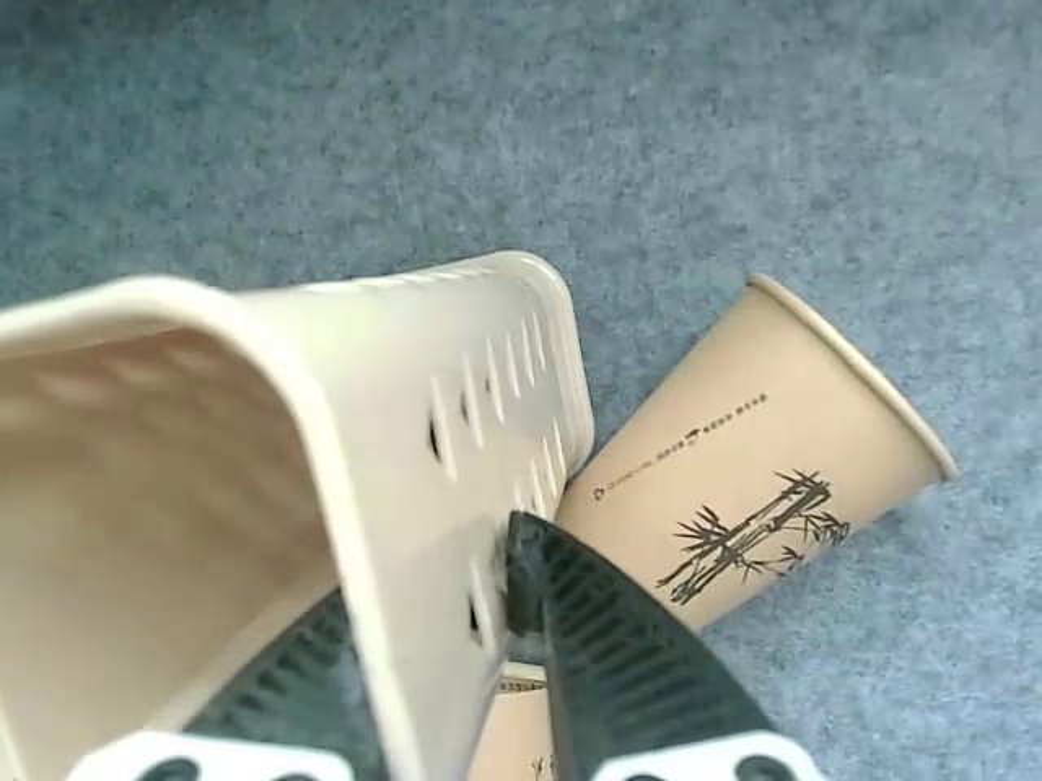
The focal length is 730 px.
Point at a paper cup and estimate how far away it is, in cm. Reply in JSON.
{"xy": [775, 443], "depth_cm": 18.0}
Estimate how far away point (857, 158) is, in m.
0.233
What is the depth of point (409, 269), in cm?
24.8
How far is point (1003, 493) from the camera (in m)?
0.231
